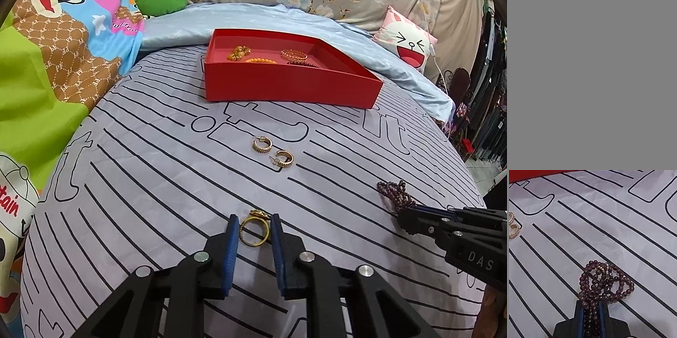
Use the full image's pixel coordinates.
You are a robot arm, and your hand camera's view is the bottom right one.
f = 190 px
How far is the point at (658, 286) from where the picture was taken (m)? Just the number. 0.133
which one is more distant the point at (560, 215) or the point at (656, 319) point at (560, 215)
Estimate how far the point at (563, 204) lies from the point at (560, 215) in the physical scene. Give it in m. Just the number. 0.015
